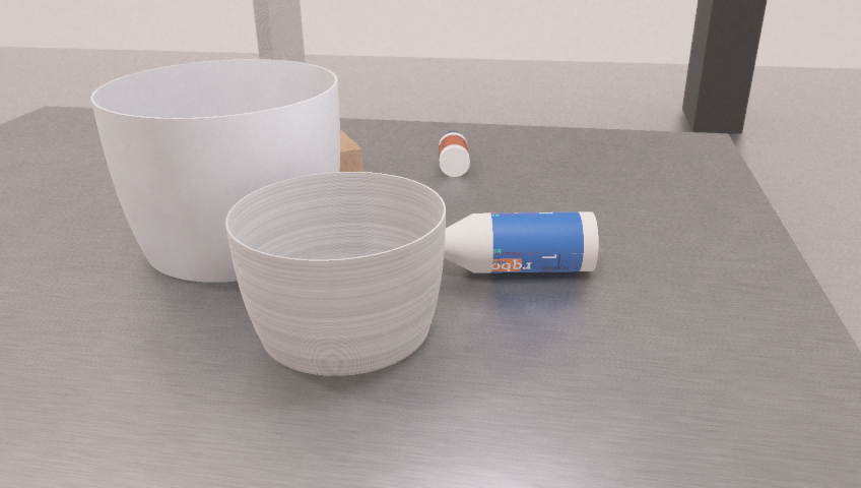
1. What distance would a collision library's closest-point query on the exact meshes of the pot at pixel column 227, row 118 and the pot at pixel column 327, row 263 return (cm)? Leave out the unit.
2.1
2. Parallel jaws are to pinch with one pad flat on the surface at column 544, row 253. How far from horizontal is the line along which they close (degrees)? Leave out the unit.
4
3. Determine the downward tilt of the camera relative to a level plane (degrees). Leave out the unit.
26
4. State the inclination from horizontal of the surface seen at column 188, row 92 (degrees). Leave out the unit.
89
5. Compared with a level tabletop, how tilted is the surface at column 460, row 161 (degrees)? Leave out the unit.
90
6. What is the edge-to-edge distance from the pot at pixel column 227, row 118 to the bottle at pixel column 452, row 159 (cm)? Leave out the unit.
19.0
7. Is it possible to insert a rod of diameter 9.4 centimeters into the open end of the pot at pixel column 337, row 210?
Yes.
